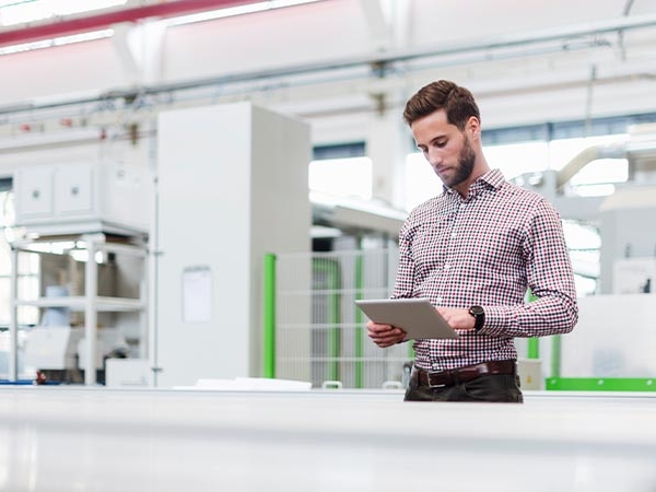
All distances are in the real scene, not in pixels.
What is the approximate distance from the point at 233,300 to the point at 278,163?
80 cm

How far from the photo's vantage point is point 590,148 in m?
5.26

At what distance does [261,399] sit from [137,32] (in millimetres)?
10953

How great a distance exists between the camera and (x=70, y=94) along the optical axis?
11181 millimetres

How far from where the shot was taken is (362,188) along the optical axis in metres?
10.3

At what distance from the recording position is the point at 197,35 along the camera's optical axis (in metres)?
11.1

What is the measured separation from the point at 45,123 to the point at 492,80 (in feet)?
16.7

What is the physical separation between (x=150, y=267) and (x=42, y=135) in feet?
23.4

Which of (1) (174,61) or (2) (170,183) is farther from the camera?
(1) (174,61)

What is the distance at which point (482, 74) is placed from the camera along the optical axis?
9.28 metres

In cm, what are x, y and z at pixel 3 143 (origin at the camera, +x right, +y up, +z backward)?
(-386, 122, -1250)

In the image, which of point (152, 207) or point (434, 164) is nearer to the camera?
point (434, 164)

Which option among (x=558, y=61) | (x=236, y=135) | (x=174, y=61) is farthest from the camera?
(x=174, y=61)

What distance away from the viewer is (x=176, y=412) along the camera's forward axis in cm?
53

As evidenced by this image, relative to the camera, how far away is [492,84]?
31.4 feet

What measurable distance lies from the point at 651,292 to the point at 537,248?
2.82 metres

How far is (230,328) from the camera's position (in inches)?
209

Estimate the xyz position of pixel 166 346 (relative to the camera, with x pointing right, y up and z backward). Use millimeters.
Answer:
(-840, -521, -5442)

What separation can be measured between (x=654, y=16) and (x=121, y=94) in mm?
5454

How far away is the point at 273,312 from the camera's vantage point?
529 centimetres

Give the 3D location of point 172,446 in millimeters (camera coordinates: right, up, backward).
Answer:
(-58, -74, -387)

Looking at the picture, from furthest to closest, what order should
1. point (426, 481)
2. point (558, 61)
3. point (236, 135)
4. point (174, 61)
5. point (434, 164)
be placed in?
point (174, 61), point (558, 61), point (236, 135), point (434, 164), point (426, 481)

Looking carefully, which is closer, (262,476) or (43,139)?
(262,476)
